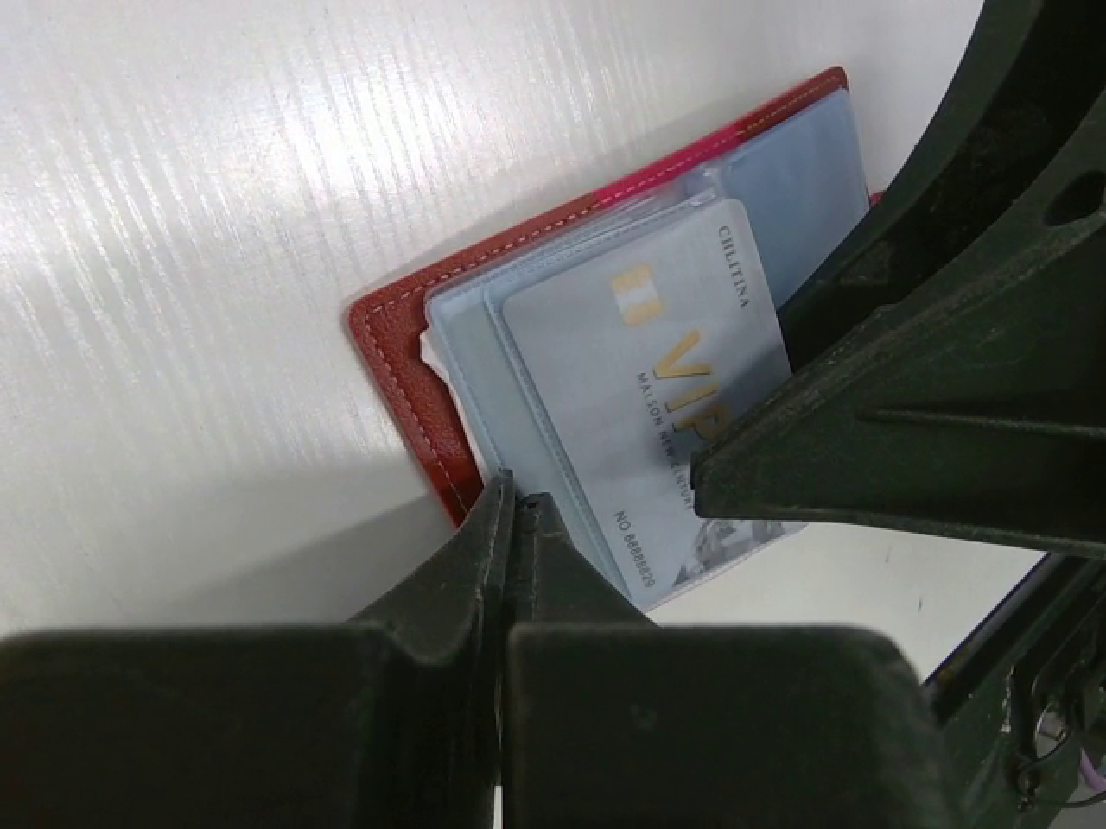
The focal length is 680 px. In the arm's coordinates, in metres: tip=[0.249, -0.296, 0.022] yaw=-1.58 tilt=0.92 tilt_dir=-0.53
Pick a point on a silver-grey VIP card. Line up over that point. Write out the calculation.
Silver-grey VIP card: at (647, 344)
Going straight down, the gripper lands at: (509, 500)
Offset right in the image ≈ 0.020 m
Offset up in the image ≈ 0.036 m
Image right, in the arm's axes = (cos(yaw), sin(yaw)) = (cos(-1.58), sin(-1.58)) = (-0.009, -1.000)
Image up, in the arm's axes = (-sin(yaw), cos(yaw)) = (1.000, -0.009)
Move = offset right * image right + offset up * image up = 0.020 * (-0.009, -1.000) + 0.036 * (1.000, -0.009) = (0.036, -0.020) m
Goal = tip + move = (0.249, -0.296) + (0.036, -0.020) = (0.285, -0.316) m
Distance to move = sqrt(0.036^2 + (-0.020)^2) = 0.041 m
Lined up already (within 0.02 m)? 0.041 >= 0.02, so no
